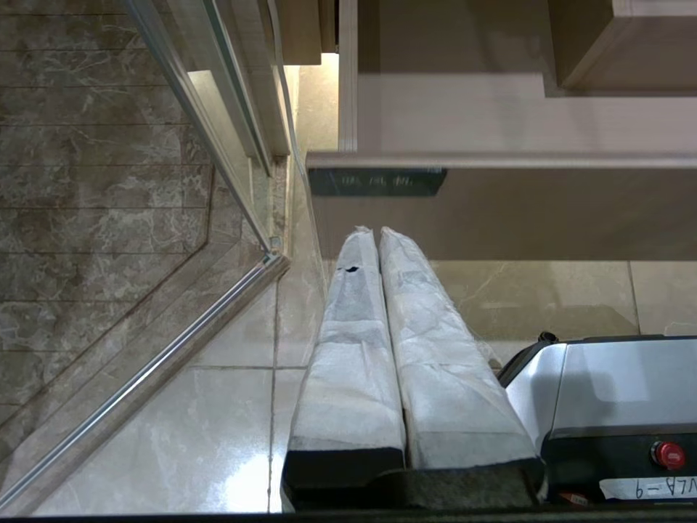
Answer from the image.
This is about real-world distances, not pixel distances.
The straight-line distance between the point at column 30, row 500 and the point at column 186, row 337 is 275 mm.
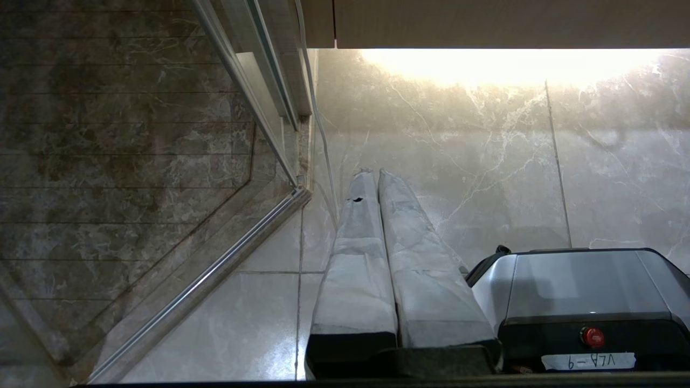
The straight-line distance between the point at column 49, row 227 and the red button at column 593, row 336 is 913 mm.
